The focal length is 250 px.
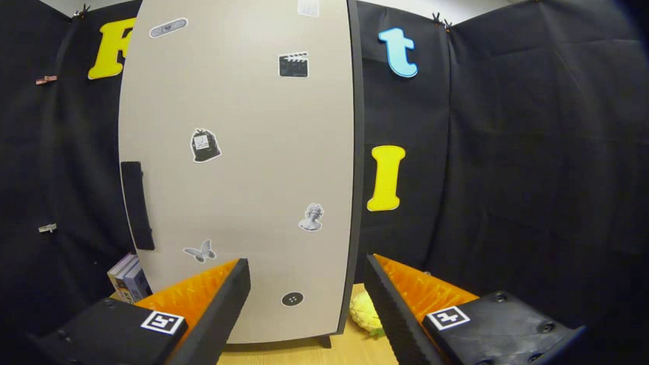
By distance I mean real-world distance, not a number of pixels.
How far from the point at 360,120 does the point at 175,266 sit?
0.328m

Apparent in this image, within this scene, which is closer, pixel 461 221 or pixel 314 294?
pixel 314 294

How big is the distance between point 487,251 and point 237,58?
956mm

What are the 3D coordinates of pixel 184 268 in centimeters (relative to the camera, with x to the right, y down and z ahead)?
(-18.2, 13.7, 28.1)

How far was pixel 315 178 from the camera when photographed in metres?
0.310

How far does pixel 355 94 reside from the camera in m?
0.296

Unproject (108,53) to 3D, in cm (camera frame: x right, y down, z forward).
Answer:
(-74.9, -49.6, 51.4)

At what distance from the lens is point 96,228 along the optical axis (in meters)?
0.604

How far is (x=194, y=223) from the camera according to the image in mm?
274

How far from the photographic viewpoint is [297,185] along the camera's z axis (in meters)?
0.306

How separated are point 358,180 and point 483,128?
673 millimetres

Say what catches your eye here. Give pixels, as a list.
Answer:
- black booth wall (544, 164)

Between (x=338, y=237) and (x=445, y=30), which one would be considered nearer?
(x=338, y=237)

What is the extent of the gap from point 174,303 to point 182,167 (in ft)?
0.688

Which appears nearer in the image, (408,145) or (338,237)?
(338,237)

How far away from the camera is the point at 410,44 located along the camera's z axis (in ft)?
2.351

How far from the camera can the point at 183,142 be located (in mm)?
248

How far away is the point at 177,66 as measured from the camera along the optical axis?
221 millimetres
